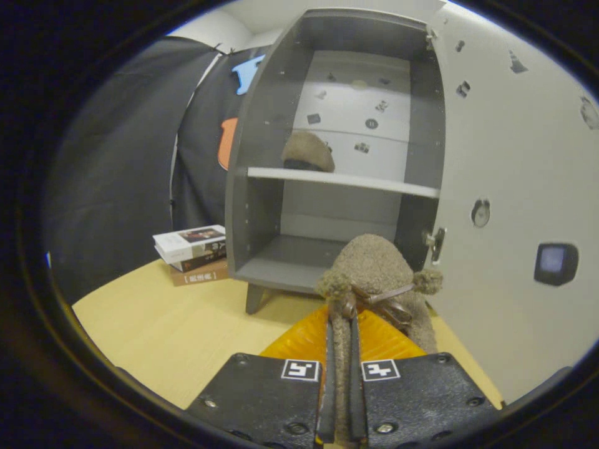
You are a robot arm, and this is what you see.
From this vantage point, how far off is the point at (363, 111)? 502 mm
Is the point at (471, 274) nearer the camera than the point at (454, 201), or is it the reverse? The point at (471, 274)
Give me the range from the camera to the point at (223, 209). 802 mm
From where this photo was taken, how far away is the point at (494, 164)? 134 mm
Where along the depth axis is the point at (270, 334), counting from the camera? 347 mm
The point at (249, 193) — depth? 380 mm
